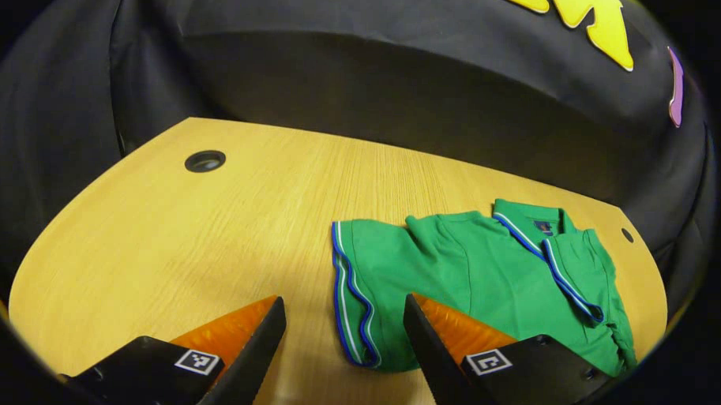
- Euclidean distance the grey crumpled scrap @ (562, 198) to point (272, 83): No grey crumpled scrap visible
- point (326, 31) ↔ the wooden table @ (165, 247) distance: 31.2 centimeters
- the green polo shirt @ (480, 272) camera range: 19.8 centimeters
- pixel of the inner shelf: Not in frame
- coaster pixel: Not visible
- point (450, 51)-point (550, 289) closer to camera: Point (550, 289)
